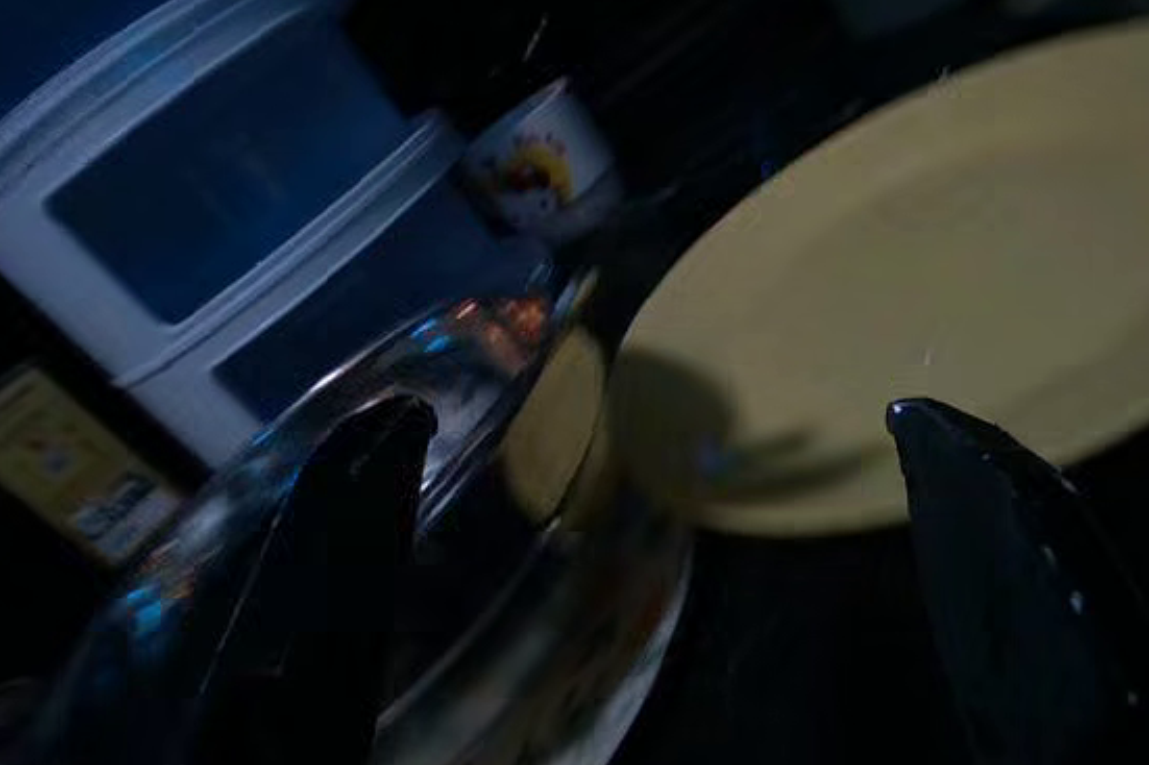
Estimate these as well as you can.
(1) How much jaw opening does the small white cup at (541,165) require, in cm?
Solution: The real-world width of the small white cup at (541,165) is close to 8.3 cm.
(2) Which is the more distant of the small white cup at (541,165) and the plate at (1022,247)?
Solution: Of the small white cup at (541,165) and the plate at (1022,247), the camera is farther from the small white cup.
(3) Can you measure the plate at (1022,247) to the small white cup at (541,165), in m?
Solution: The vector from the plate at (1022,247) to the small white cup at (541,165) has a length of 0.330 m.
